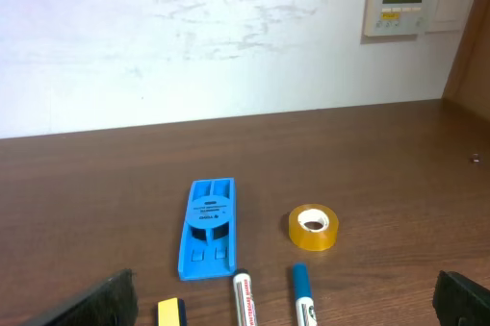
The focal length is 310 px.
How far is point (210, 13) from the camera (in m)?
0.516
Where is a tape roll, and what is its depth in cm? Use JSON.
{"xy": [313, 219], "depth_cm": 35.8}
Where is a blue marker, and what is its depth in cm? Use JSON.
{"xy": [304, 303], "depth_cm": 26.1}
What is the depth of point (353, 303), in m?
0.277
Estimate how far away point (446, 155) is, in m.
0.503
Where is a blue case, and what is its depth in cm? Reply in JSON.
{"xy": [208, 234], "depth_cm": 31.8}
